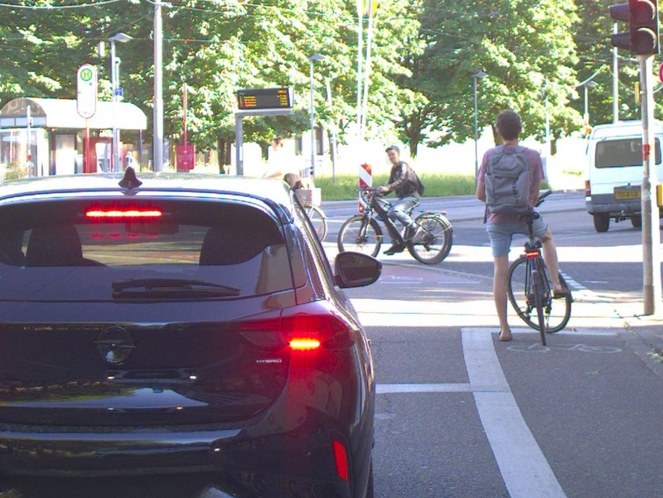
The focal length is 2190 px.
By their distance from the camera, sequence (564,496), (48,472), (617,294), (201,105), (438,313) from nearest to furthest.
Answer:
1. (48,472)
2. (564,496)
3. (438,313)
4. (617,294)
5. (201,105)

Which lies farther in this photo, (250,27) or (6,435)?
(250,27)

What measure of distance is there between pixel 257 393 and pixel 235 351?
173 mm

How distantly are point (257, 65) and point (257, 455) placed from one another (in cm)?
6934

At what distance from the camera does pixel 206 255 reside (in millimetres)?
7262

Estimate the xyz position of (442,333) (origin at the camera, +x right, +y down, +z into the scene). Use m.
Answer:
(0.94, 0.71, 18.78)

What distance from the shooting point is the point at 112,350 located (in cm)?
696

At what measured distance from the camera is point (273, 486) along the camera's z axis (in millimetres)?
6927

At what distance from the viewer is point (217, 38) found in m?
77.7

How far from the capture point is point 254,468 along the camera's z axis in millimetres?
6981

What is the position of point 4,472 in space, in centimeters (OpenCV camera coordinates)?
(-104, 71, 698)

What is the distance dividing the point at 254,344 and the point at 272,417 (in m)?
0.24

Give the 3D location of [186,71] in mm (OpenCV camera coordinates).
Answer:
(-5028, -6110, 75833)

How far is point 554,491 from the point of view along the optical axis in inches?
396

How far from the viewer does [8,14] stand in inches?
2954

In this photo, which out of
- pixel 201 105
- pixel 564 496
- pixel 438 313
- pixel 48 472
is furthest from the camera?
pixel 201 105

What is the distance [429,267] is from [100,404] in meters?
22.1

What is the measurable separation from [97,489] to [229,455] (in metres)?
0.49

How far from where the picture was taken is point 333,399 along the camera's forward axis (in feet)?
23.1

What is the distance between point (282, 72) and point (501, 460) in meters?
67.4

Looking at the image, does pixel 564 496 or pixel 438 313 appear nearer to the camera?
pixel 564 496

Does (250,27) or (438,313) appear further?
(250,27)

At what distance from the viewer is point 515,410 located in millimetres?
13167
